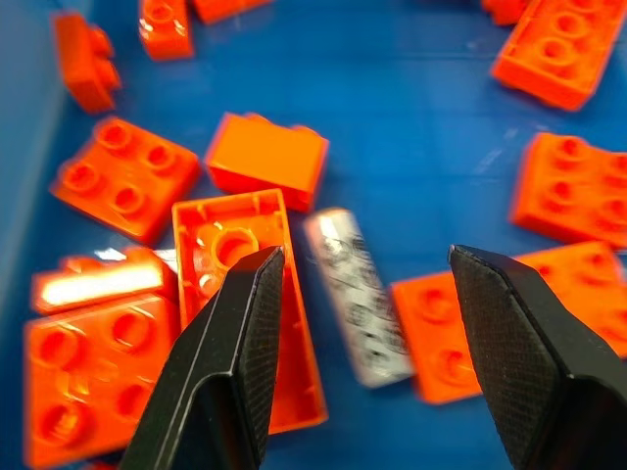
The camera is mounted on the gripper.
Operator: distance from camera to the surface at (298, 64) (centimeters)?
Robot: 14.8
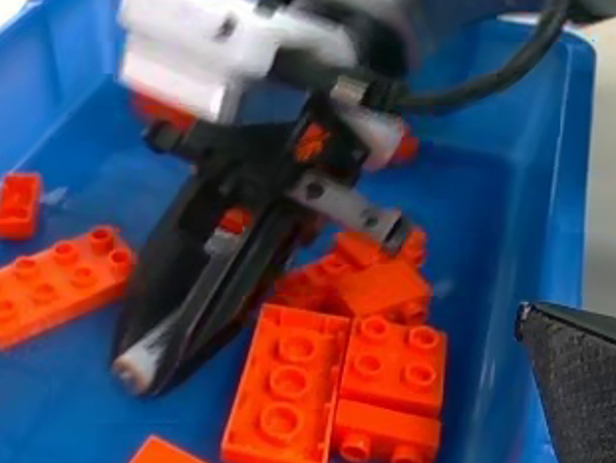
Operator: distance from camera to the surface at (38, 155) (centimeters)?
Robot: 32.8
